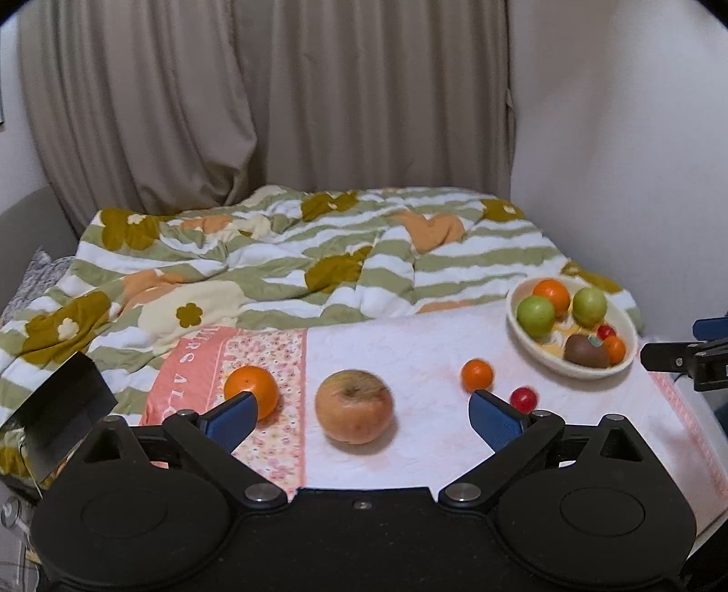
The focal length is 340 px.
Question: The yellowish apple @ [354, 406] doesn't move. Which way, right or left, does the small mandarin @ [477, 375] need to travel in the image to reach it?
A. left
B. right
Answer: A

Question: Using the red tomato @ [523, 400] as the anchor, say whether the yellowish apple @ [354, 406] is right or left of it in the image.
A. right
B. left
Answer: B

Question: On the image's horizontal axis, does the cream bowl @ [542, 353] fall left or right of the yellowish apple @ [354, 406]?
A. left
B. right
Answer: B

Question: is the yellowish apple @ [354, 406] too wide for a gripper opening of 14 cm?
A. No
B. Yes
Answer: A

